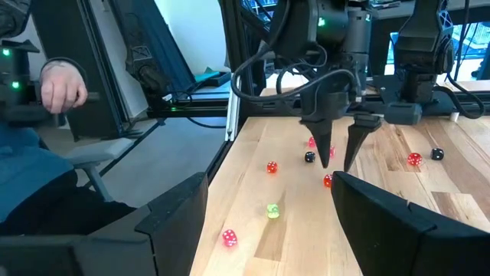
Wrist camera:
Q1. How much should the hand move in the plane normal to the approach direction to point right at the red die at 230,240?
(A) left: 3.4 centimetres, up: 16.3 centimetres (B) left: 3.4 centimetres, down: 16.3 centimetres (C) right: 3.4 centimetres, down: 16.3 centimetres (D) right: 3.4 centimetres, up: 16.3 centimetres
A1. B

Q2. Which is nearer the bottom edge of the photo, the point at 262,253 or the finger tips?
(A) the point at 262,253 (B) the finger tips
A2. A

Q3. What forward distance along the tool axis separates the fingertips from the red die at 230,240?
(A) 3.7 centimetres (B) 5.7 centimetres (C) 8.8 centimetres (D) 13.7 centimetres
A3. D

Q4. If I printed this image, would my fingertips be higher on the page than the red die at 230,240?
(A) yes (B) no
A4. A

